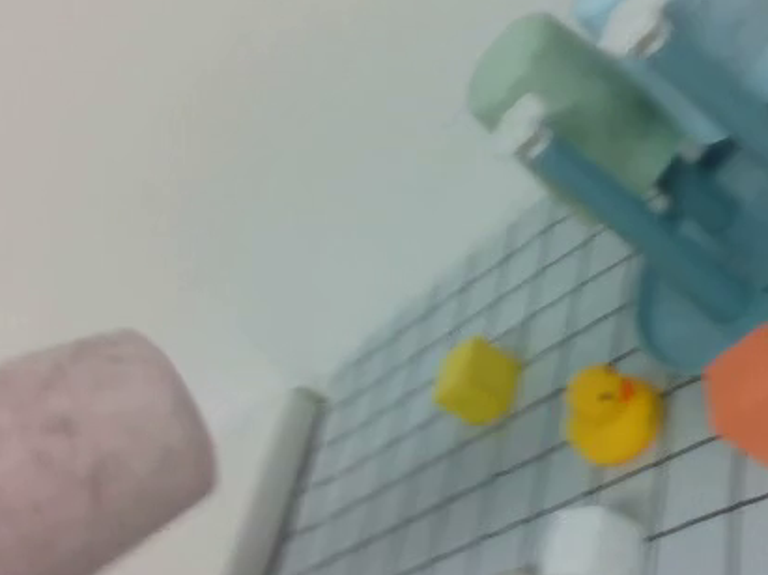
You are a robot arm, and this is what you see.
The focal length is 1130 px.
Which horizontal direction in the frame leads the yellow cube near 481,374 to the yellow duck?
right
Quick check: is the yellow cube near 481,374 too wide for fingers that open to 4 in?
no
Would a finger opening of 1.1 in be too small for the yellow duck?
yes
